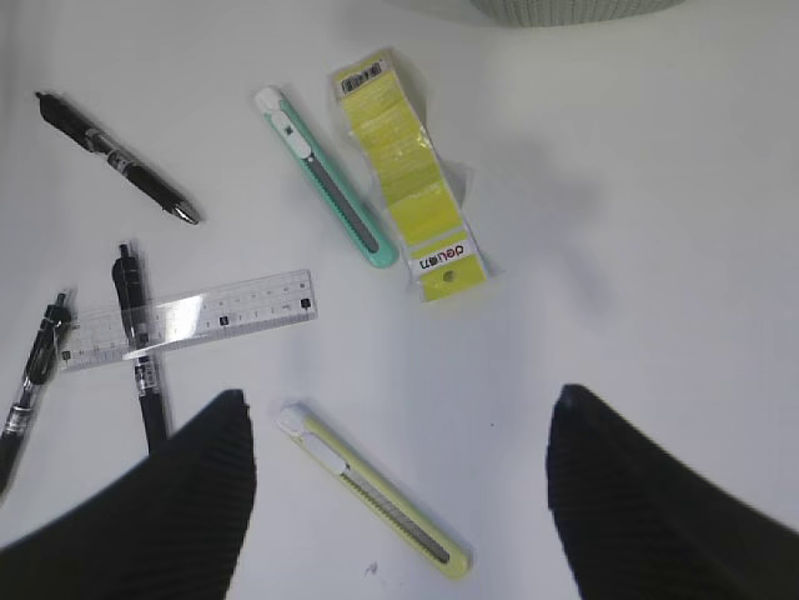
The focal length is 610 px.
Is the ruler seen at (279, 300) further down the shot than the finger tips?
no
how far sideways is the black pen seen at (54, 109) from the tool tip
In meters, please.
left 0.21
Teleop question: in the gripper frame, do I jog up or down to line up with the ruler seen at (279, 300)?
down
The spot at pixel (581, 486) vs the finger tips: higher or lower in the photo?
lower
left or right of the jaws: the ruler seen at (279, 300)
left
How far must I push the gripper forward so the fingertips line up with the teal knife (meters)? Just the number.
0.25
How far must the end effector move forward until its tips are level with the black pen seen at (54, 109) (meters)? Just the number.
0.31
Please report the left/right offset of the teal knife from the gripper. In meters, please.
left 0.04
